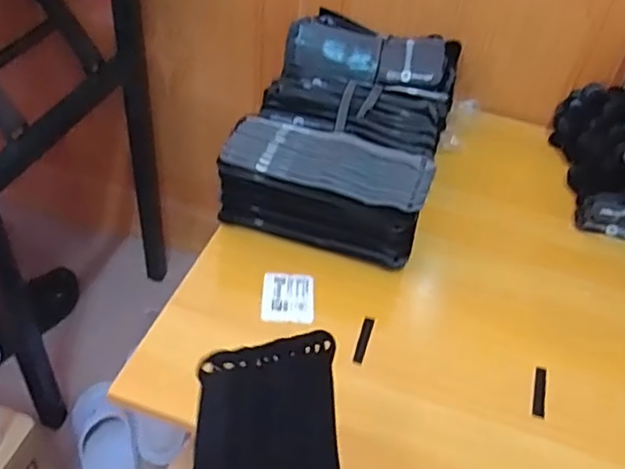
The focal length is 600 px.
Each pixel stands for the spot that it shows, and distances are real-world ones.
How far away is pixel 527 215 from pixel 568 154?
134mm

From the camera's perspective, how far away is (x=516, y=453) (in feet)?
1.638

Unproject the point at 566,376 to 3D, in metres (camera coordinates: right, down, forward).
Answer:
(0.232, 0.130, 0.546)

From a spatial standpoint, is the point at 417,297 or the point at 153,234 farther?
the point at 153,234

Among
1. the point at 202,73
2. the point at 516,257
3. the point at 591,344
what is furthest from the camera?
the point at 202,73

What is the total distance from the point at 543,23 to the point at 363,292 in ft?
1.514

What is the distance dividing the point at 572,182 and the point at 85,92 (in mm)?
658

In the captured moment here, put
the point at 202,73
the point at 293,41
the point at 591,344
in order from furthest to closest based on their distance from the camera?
the point at 202,73 > the point at 293,41 > the point at 591,344

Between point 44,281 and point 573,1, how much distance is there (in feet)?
3.249

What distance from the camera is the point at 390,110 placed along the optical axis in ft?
2.279

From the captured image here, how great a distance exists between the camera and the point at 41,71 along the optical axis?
119.0cm

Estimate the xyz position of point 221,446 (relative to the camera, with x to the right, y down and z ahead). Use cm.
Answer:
(-5.3, 12.4, 35.0)

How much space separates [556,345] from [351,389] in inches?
8.20

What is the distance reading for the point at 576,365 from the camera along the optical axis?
1.819 feet

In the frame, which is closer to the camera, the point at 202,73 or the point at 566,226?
the point at 566,226

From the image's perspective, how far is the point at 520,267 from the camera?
0.647 meters

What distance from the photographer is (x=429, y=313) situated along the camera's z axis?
581mm

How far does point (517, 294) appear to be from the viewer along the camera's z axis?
0.618 meters

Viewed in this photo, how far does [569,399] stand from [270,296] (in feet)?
0.939

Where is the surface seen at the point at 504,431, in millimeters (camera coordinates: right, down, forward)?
(164, 168, 509)

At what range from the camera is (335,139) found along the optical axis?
621mm

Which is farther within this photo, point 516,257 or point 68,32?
point 68,32

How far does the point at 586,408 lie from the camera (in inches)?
20.70
